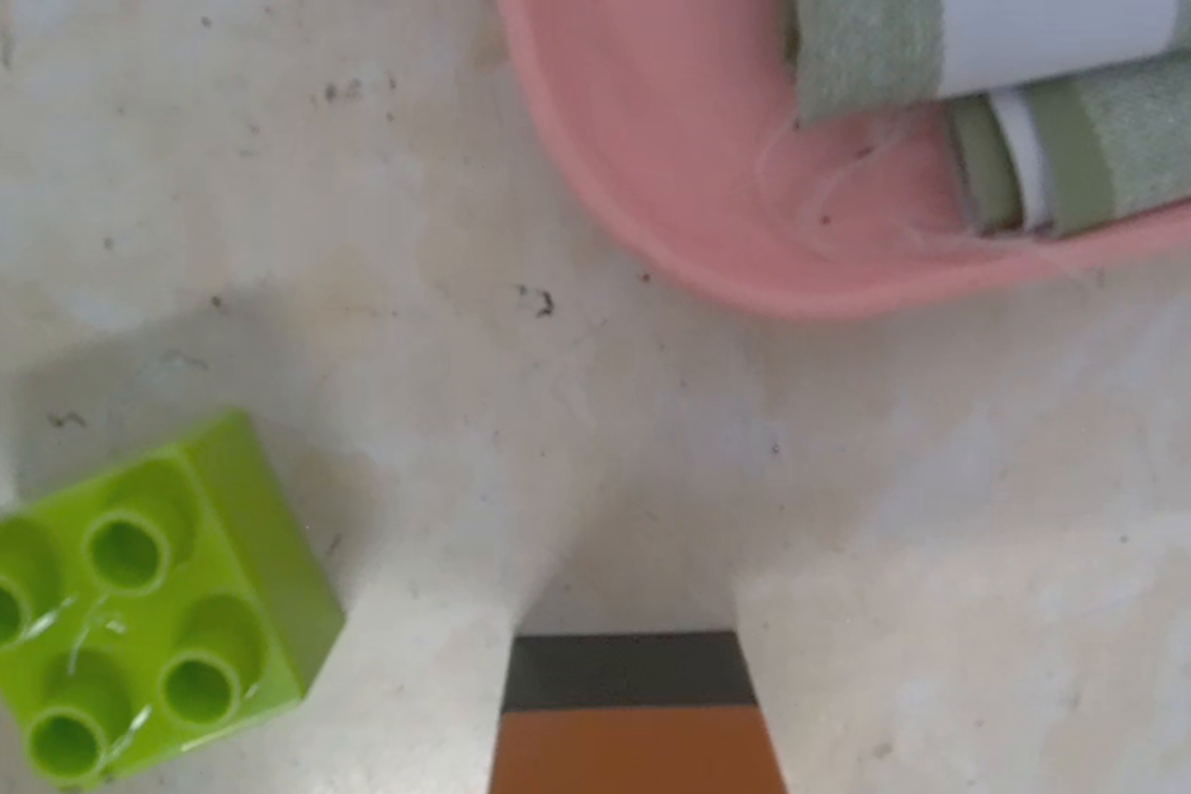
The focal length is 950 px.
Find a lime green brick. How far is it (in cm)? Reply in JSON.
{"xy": [146, 619], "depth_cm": 10.8}
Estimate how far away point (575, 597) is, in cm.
13.2
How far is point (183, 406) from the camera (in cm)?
12.4
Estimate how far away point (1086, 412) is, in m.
0.130
